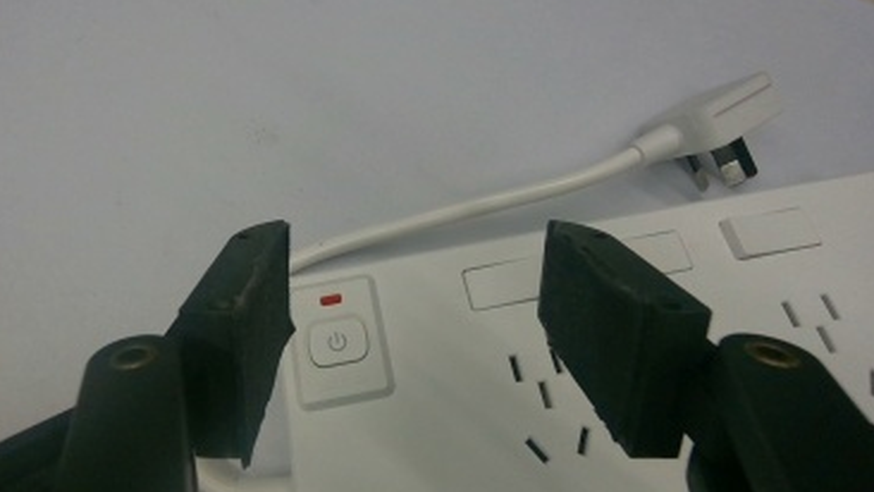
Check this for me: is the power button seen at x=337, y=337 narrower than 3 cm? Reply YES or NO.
YES
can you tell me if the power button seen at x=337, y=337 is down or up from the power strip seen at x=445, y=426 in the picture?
up
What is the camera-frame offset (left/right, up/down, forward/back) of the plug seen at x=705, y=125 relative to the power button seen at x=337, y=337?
right by 12.6 cm, up by 6.9 cm, forward by 1.8 cm
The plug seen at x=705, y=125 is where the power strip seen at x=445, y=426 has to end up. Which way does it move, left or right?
right
